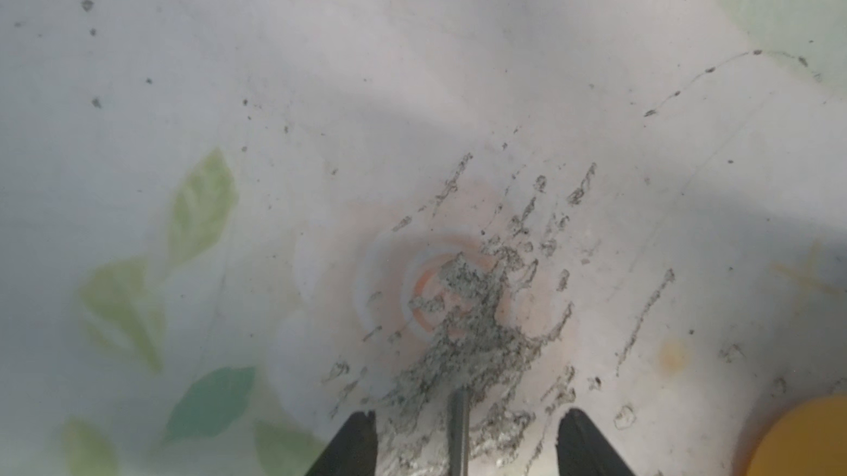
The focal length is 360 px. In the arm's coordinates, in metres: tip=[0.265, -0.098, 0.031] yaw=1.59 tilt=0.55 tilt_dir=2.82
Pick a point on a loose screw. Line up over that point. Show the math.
Loose screw: at (457, 446)
Where the gripper would land: (452, 380)
Offset right in the picture ≈ 0.002 m
Offset up in the picture ≈ -0.019 m
Picture right, in the arm's axes = (cos(yaw), sin(yaw)) = (cos(1.59), sin(1.59)) = (-0.019, 1.000)
Picture up, in the arm's axes = (-sin(yaw), cos(yaw)) = (-1.000, -0.019)
Move = offset right · picture right + offset up · picture up = 0.002 · (-0.019, 1.000) + (-0.019) · (-1.000, -0.019) = (0.019, 0.002) m
New position = tip + move = (0.265, -0.098) + (0.019, 0.002) = (0.284, -0.096) m
Distance to move = √(0.019² + 0.002²) = 0.019 m
Lined up already (within 0.02 m)? 0.019 < 0.02, so yes
